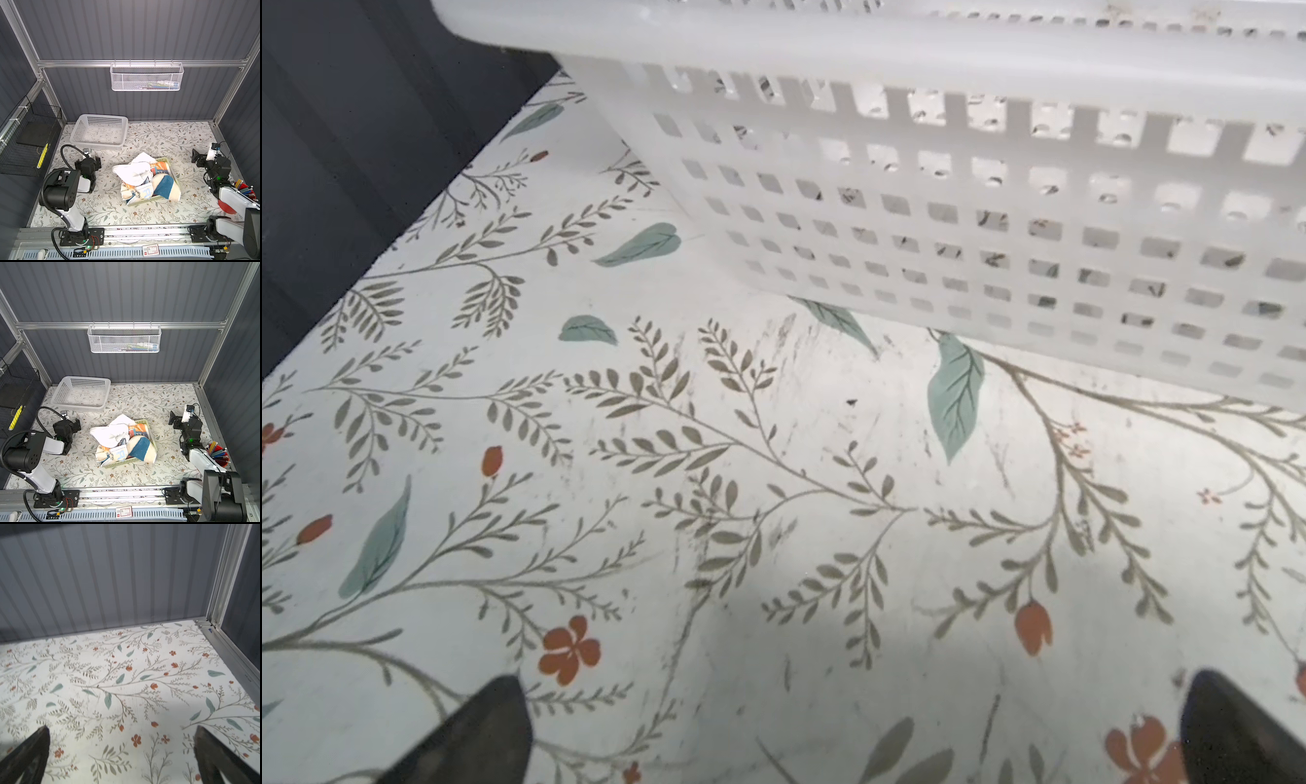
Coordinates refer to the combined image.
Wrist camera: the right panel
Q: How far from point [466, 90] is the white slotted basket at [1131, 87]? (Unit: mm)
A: About 355 mm, straight-line.
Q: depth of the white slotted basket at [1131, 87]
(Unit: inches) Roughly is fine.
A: Estimated at 3 in.
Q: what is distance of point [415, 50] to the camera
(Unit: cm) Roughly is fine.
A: Point [415, 50] sits about 32 cm away.
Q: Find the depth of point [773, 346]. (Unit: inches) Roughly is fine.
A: About 8 in from the camera.
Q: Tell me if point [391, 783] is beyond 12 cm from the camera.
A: No
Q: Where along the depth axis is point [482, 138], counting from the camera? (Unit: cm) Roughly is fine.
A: Depth: 36 cm.
